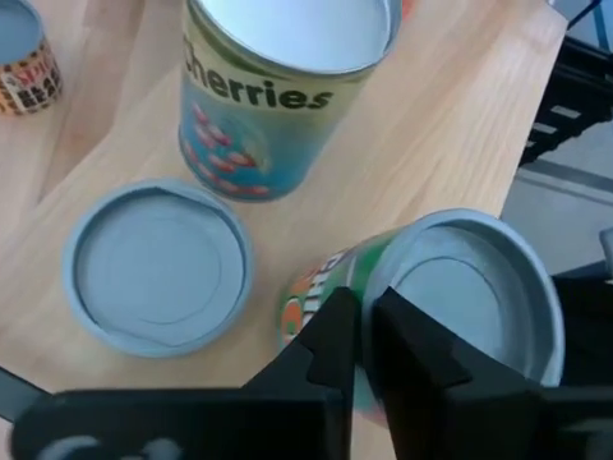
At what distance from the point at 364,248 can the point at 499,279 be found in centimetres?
4.4

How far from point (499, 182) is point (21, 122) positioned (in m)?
0.342

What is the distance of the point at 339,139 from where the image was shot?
0.219 metres

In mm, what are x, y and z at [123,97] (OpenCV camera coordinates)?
(-150, -108, 345)

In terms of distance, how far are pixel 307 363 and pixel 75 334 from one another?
5.09 inches

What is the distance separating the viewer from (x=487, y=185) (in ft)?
0.788

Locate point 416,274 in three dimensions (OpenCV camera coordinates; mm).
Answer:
(32, 13, 117)

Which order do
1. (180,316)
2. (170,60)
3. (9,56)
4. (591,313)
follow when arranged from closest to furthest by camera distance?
(180,316)
(9,56)
(170,60)
(591,313)

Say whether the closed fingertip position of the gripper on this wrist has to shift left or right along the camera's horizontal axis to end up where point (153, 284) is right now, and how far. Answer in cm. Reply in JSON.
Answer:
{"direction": "left", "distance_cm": 6.7}

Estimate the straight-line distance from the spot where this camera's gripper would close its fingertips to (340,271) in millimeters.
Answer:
17

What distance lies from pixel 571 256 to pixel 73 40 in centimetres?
171.4

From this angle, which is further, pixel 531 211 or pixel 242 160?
pixel 531 211

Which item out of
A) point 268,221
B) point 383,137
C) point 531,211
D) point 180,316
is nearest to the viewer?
point 180,316

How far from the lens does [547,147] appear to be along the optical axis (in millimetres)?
627

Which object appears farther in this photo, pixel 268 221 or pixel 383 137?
pixel 383 137

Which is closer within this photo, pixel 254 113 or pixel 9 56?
pixel 254 113

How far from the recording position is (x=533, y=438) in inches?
1.43

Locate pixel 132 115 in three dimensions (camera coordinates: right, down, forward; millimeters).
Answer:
(-79, -52, 192)

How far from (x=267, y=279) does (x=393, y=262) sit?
0.093 m

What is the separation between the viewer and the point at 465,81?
0.259m

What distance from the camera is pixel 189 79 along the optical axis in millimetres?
135

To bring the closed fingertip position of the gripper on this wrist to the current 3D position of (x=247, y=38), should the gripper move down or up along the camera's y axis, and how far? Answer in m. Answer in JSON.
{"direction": "up", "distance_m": 0.069}

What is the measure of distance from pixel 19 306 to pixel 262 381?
14.0 centimetres

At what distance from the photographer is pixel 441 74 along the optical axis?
0.835 feet

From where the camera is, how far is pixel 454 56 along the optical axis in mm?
262

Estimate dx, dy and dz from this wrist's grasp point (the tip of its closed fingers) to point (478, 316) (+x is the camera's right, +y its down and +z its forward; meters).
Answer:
(0.037, 0.006, 0.013)

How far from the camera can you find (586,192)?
1647mm
